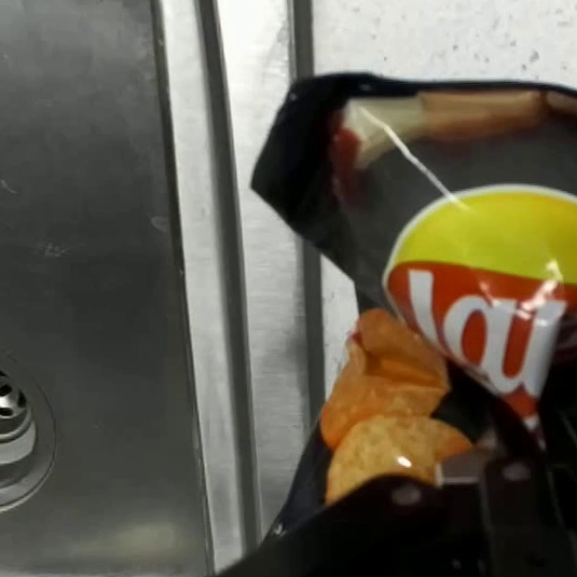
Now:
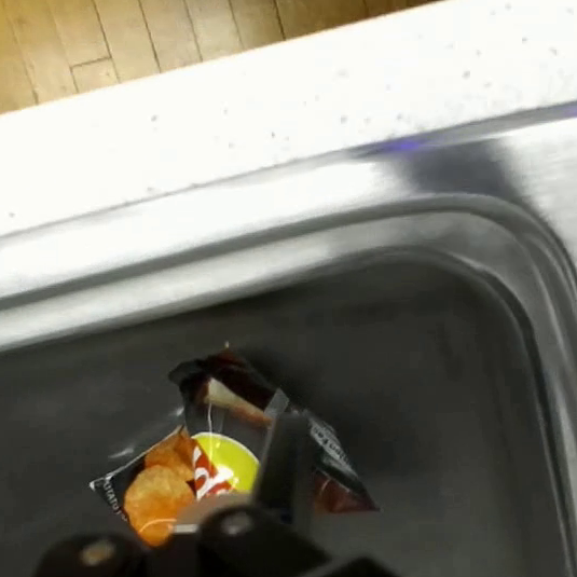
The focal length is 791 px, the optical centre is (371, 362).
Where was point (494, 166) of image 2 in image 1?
out of view
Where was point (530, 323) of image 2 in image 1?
out of view
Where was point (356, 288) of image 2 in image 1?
out of view
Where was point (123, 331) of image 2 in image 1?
out of view
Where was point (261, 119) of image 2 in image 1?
out of view
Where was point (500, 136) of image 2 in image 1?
out of view
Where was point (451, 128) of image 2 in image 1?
out of view
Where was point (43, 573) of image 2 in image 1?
on the gripper
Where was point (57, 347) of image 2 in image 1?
out of view
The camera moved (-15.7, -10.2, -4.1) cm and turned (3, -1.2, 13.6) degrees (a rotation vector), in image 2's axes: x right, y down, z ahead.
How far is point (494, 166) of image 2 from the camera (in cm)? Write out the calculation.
In image 1: out of view, so can't triangulate
Estimated depth ≈ 27.5 cm
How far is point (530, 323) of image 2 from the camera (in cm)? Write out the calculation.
In image 1: out of view, so can't triangulate
Estimated depth ≈ 29.9 cm
